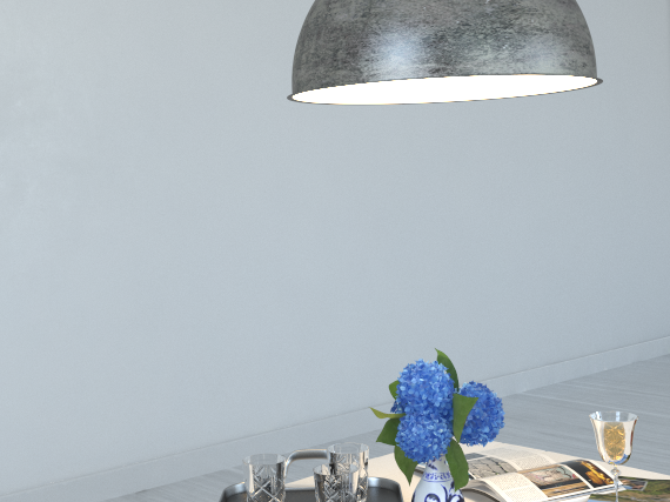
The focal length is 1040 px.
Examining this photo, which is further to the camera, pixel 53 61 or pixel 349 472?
pixel 53 61

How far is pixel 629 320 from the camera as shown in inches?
305

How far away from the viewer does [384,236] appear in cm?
605

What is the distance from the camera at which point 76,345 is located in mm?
4744

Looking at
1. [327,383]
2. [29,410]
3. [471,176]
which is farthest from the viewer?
[471,176]

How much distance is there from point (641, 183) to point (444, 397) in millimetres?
6208

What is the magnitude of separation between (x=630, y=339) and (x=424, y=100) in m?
5.90

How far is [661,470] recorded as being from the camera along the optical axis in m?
5.00

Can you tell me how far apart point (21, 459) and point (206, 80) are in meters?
2.00

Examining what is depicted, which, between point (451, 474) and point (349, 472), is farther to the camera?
point (349, 472)

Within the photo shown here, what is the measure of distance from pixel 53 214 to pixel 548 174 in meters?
3.66

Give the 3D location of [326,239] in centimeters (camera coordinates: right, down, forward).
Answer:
(-5, -7, 575)

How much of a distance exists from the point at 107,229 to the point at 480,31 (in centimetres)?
338

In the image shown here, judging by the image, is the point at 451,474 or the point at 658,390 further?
the point at 658,390

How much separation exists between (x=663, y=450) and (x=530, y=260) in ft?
6.23

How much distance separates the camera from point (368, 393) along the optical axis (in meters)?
5.99

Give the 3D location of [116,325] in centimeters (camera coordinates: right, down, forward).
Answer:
(-102, 35, 488)

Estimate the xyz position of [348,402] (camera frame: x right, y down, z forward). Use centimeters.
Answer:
(7, 84, 588)

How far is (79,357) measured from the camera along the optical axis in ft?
15.6

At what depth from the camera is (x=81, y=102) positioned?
4722 millimetres

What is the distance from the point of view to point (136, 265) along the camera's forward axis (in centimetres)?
494

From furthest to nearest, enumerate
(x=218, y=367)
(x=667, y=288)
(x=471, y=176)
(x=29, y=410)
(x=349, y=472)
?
(x=667, y=288) → (x=471, y=176) → (x=218, y=367) → (x=29, y=410) → (x=349, y=472)

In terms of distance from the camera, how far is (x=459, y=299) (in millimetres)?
6491
